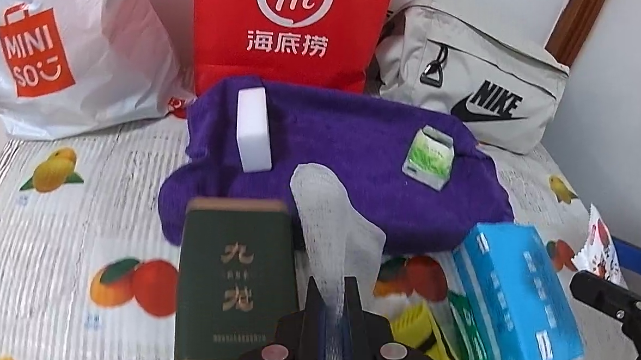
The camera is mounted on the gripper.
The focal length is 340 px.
> I'd like to know the width of the white sponge block @ x=253, y=128.
0.032 m
> Estimate the distance from the camera to the fruit-print tablecloth @ x=62, y=286.
0.214 m
> Could you work out the distance between the fruit-print tablecloth @ x=62, y=286 and the blue pack @ x=516, y=296?
0.393 m
> From the camera's point of view, is the dark green box @ x=235, y=280 or the small green tissue pack @ x=431, y=159 farther away?
the small green tissue pack
> Find the distance between the purple towel @ x=335, y=149 and the camera.
0.393 m
